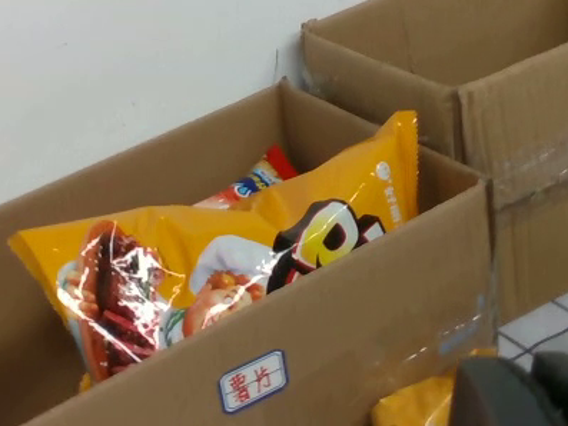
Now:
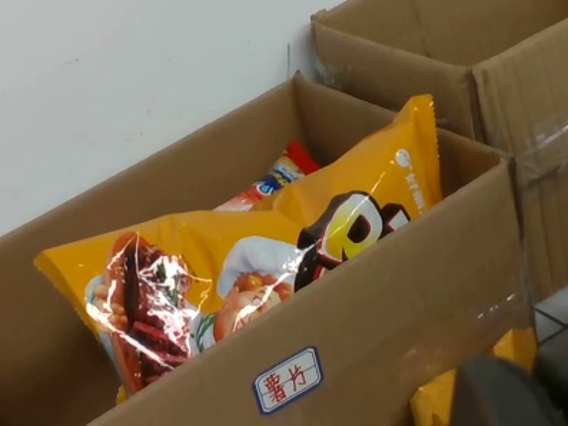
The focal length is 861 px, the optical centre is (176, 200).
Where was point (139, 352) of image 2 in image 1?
[107, 341]
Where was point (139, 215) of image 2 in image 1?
[117, 204]
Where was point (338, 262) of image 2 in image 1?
[312, 268]
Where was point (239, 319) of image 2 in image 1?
[209, 316]
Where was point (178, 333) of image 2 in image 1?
[147, 326]
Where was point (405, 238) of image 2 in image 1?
[379, 249]
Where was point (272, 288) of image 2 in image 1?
[245, 288]
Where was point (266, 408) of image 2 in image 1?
[229, 407]
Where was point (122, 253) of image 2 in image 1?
[97, 241]
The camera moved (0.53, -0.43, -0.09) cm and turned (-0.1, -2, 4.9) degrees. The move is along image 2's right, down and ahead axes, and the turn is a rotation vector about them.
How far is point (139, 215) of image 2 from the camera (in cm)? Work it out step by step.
In image 1: (117, 204)
Lens distortion: small
Corrected for the turn = (117, 204) rotated by (0.1, 2, -4.9) degrees = (148, 206)
Disparity in x = 148 − 139 = 9 px, too small to triangulate
Depth by eye ≈ 61.0 cm
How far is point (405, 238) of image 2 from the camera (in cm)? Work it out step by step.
In image 1: (379, 249)
Lens distortion: small
Corrected for the turn = (379, 249) rotated by (0.1, 2, -4.9) degrees = (414, 229)
Disparity in x = 414 − 405 = 9 px, too small to triangulate
Depth by eye ≈ 43.5 cm
